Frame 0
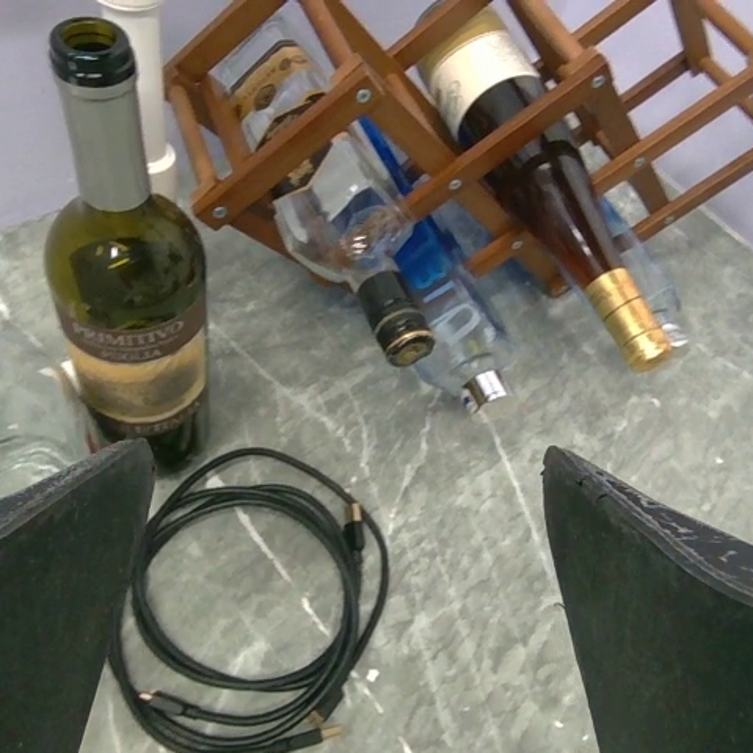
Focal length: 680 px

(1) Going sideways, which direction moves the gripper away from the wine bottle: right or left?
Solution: right
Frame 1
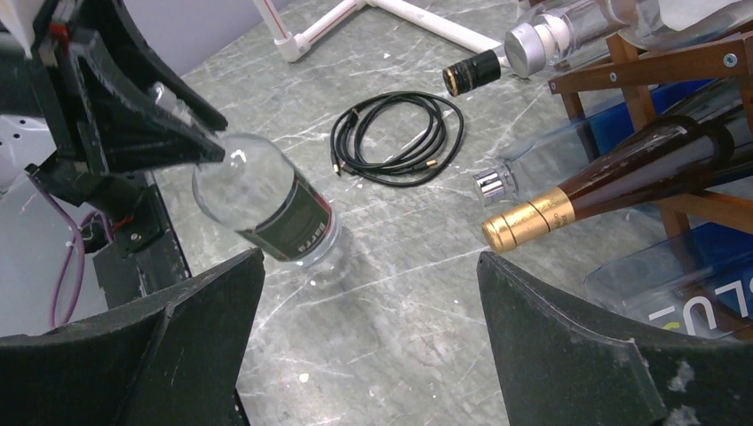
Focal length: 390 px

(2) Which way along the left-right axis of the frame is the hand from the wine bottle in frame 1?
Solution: right
